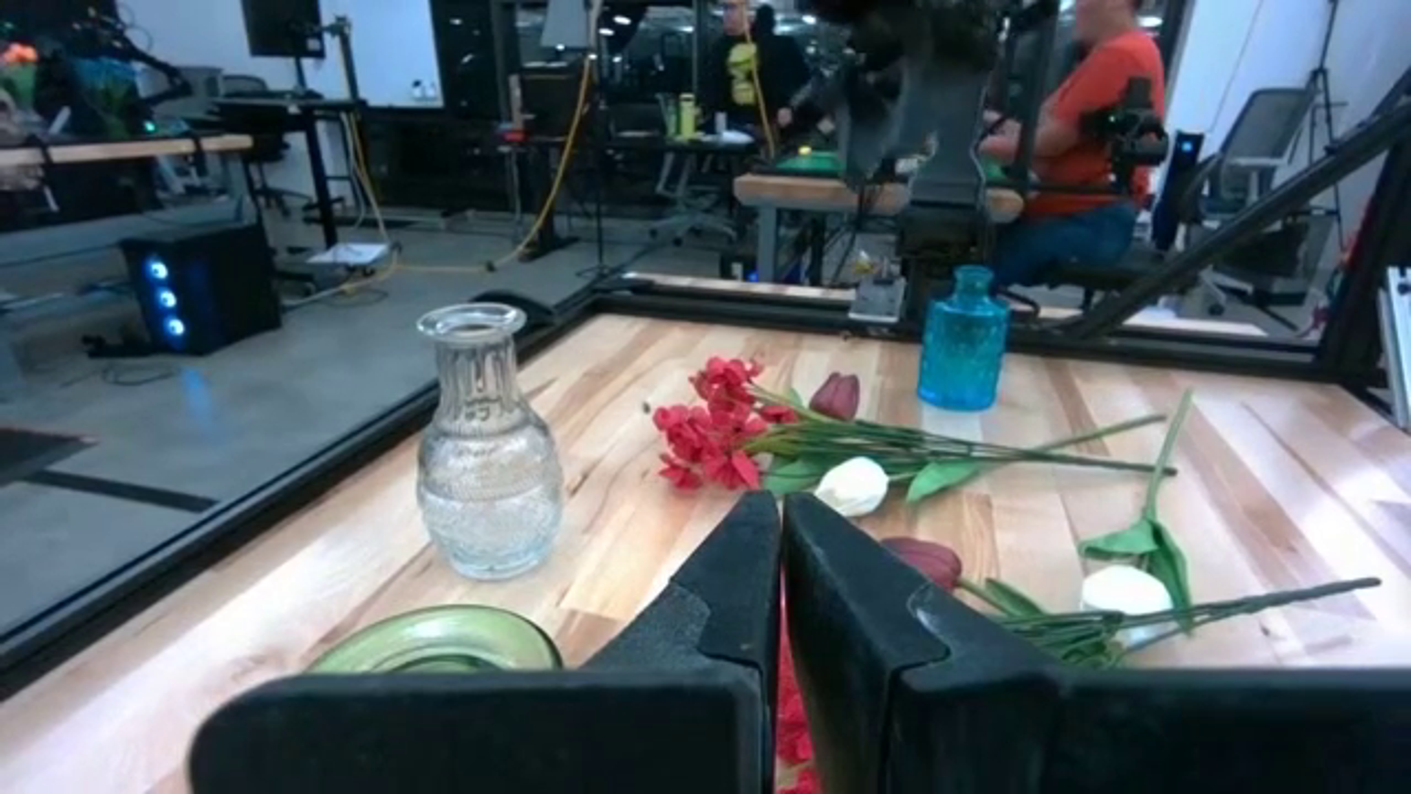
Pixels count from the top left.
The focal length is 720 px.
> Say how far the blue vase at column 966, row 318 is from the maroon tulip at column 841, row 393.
The distance from the blue vase at column 966, row 318 to the maroon tulip at column 841, row 393 is 121 millimetres.
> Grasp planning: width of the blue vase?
The span of the blue vase from edge to edge is 60 millimetres.
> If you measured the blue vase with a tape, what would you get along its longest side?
The span of the blue vase along its longest direction is 114 millimetres.
